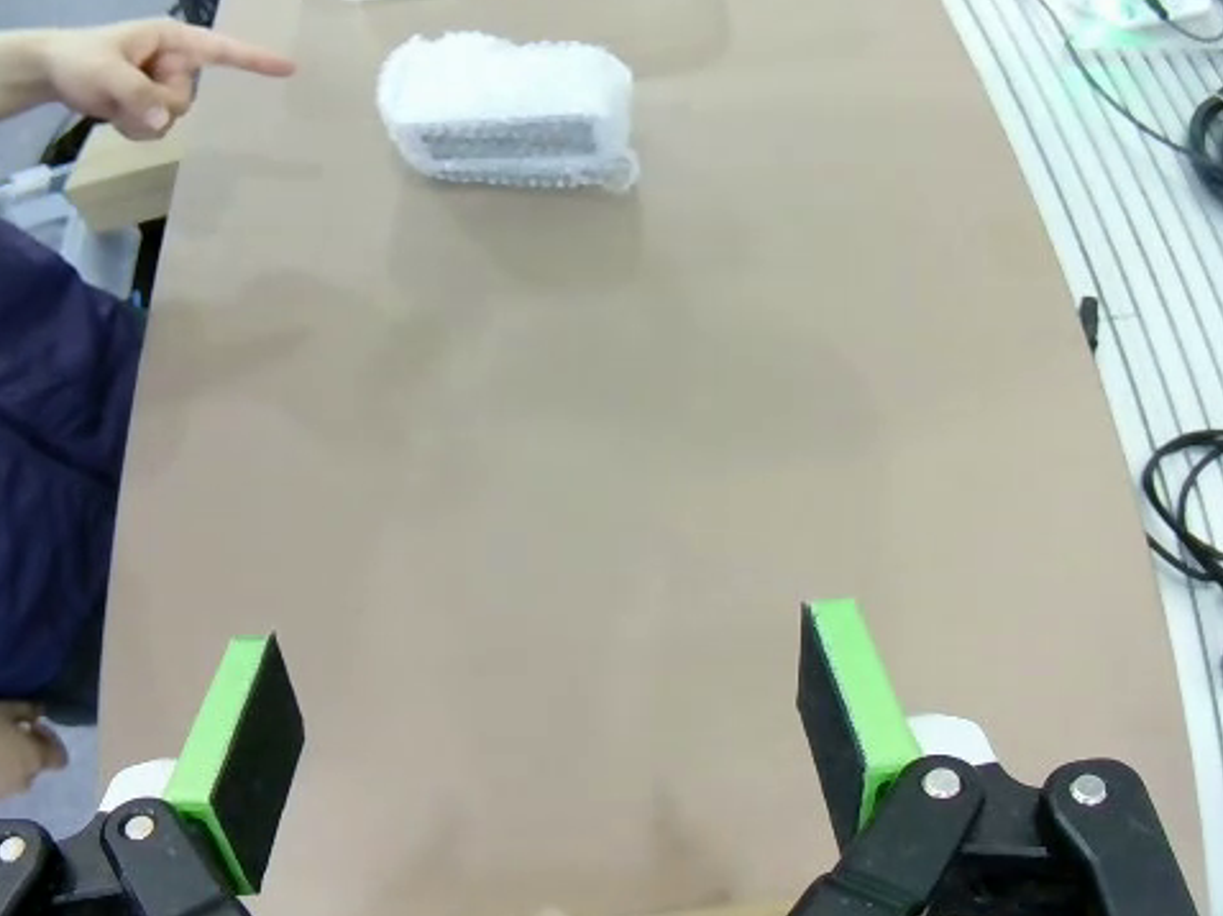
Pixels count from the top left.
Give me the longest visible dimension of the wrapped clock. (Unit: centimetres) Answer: 15.5 centimetres.
